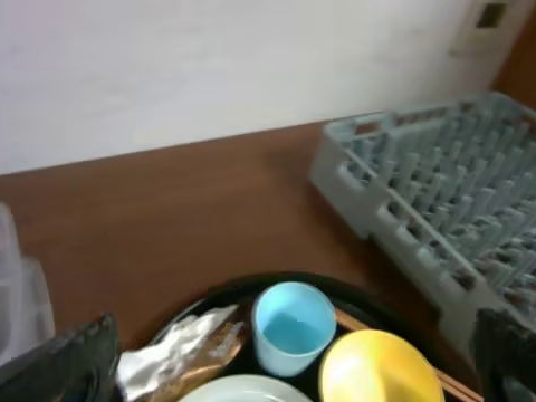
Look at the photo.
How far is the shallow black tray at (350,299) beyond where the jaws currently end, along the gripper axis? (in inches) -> 11.3 in
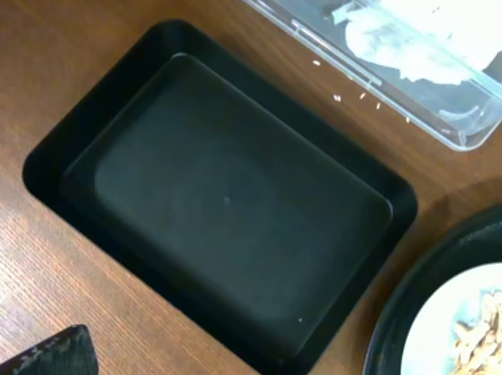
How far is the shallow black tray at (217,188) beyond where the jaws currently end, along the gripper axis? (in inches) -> 10.6 in
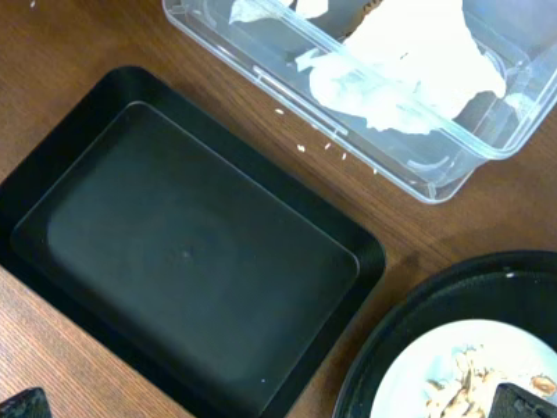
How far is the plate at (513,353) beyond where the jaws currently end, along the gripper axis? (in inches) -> 8.9 in
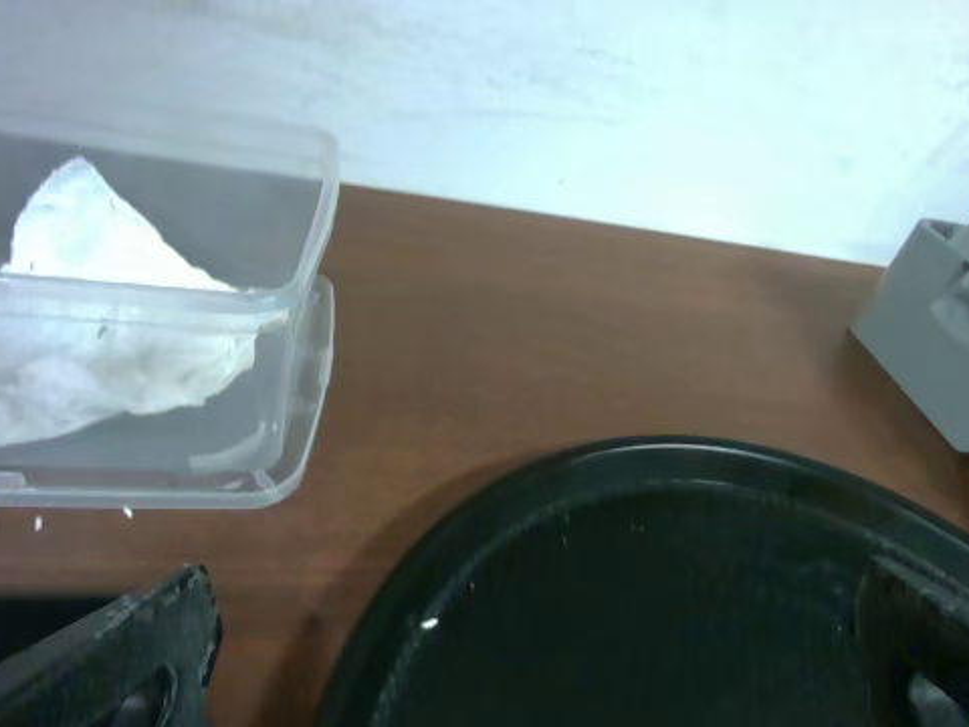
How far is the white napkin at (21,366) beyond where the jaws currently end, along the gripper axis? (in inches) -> 5.9 in
